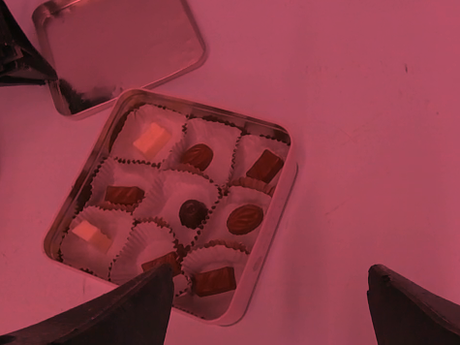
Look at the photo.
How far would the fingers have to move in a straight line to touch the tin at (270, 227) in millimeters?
192
